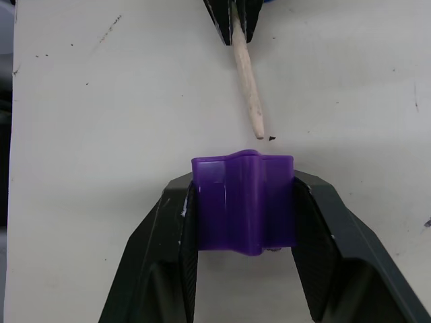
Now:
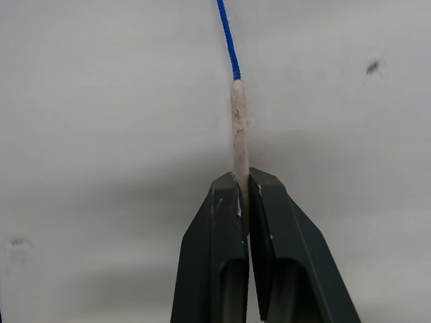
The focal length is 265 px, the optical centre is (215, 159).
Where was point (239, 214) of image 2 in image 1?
on the gripper
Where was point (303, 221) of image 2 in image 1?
on the gripper
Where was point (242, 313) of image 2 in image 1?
on the gripper
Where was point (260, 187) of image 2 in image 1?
on the gripper
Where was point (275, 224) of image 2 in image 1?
on the gripper
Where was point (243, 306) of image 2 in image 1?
on the gripper
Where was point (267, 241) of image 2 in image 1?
on the gripper
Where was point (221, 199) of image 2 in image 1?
on the gripper
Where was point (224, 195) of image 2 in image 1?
on the gripper
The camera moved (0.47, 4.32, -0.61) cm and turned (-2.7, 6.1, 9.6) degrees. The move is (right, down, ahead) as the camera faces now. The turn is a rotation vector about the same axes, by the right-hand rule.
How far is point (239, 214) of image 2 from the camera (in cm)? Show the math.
In image 1: it moves with the camera, so can't triangulate
Depth by eye ≈ 6.8 cm
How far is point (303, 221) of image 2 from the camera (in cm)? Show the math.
In image 1: it moves with the camera, so can't triangulate
Depth by eye ≈ 6.8 cm
